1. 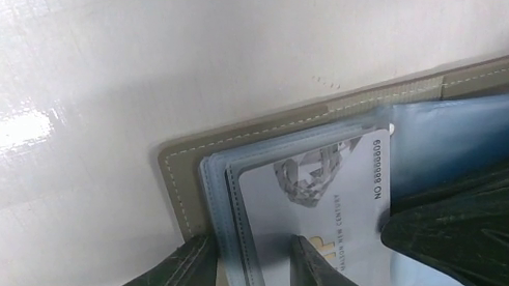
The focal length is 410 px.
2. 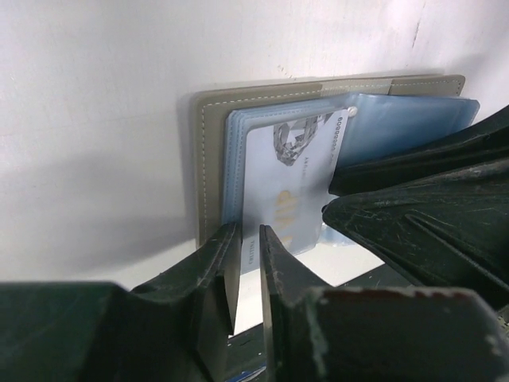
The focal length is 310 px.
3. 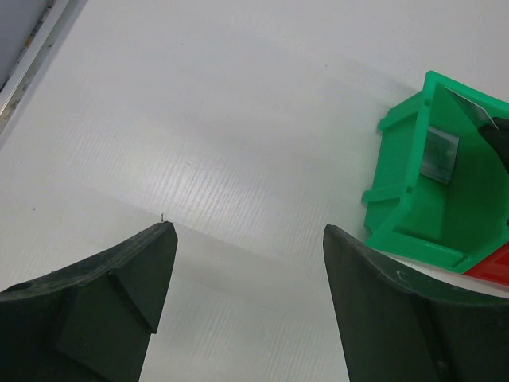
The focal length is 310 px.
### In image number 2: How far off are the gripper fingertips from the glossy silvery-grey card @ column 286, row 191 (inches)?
1.0 in

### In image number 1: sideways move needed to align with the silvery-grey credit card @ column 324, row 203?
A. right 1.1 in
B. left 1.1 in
A

